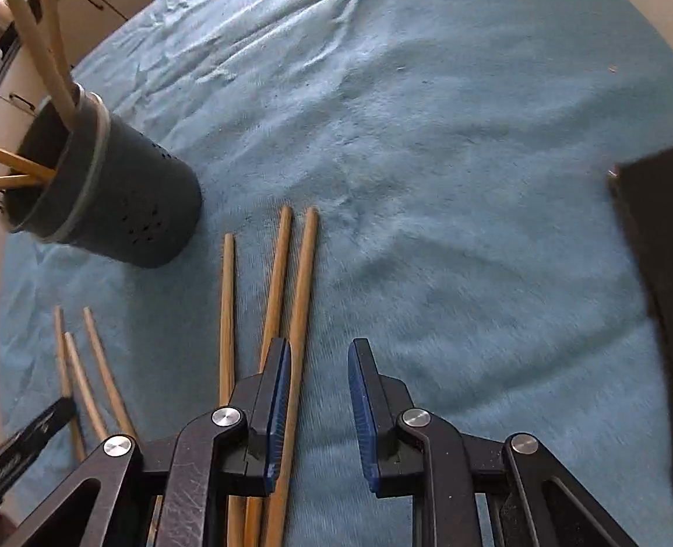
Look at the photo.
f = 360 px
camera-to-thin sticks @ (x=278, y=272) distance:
174 millimeters.
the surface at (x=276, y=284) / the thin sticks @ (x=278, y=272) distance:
6 millimeters.
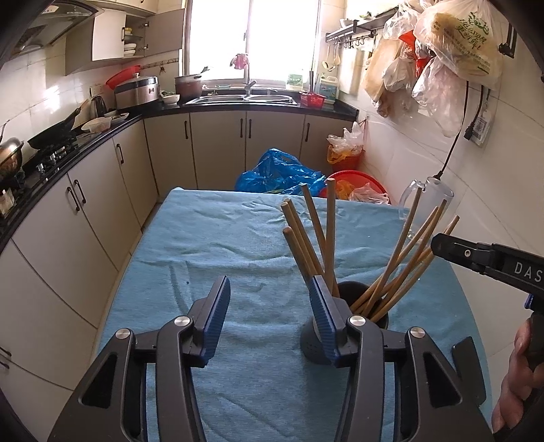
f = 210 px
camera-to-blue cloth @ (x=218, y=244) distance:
373 millimeters.
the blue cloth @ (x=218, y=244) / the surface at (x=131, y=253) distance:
1151 millimeters.
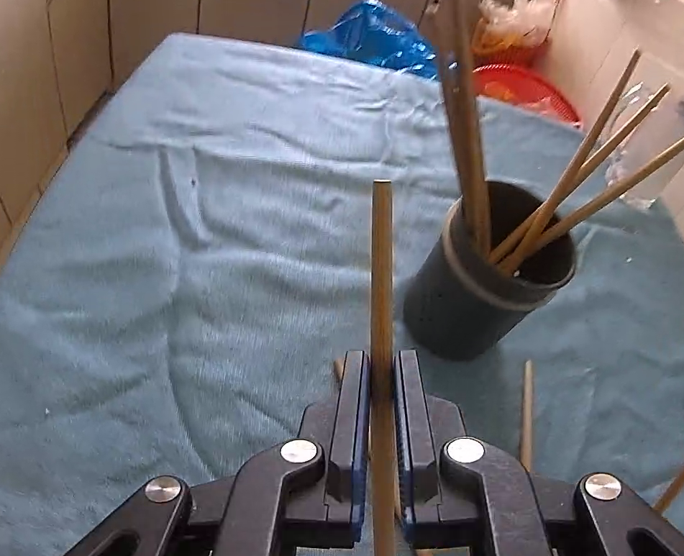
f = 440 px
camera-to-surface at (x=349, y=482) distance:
75 millimeters.
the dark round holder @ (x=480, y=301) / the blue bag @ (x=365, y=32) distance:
764 millimeters.
